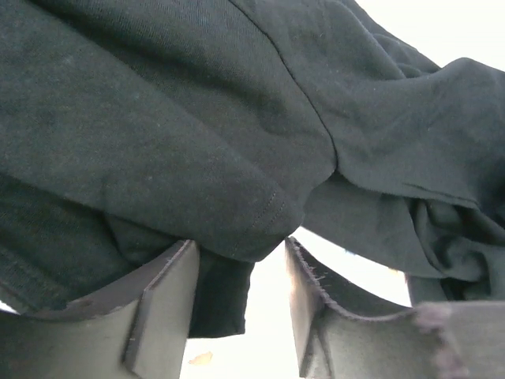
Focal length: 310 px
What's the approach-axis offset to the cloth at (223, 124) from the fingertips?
3 cm
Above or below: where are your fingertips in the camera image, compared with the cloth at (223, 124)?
below
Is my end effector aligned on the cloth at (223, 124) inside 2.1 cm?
no
